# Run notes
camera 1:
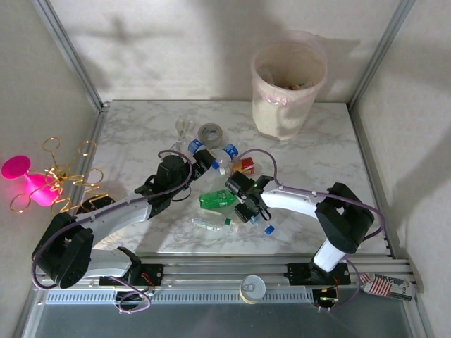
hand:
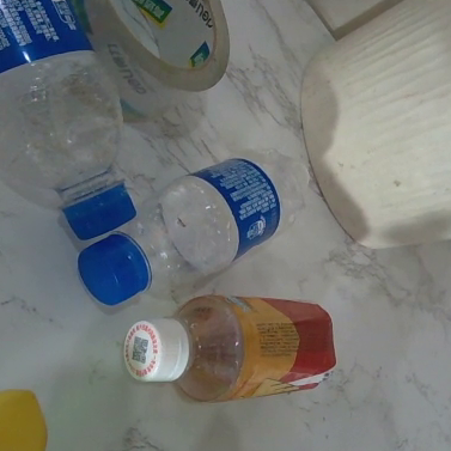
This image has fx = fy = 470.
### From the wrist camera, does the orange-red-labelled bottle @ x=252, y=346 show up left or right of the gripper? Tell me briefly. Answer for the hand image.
It's left for the orange-red-labelled bottle @ x=252, y=346.

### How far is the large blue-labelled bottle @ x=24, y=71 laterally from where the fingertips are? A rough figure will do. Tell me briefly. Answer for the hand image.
Should be 10 cm to the left.

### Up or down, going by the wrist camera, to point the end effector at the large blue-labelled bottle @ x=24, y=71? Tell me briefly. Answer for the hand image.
Direction: up.

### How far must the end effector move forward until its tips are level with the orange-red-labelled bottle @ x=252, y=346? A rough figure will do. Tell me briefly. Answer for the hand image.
12 cm more.

